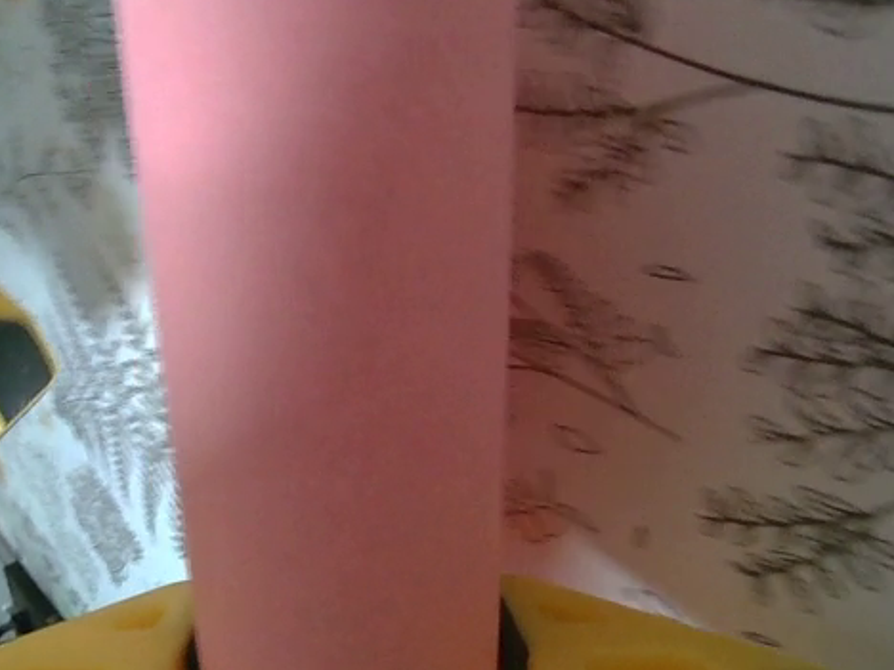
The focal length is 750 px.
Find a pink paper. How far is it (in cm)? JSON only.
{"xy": [318, 16], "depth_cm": 5.2}
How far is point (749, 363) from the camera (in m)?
0.078
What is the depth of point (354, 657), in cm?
6.6
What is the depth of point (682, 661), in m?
0.070
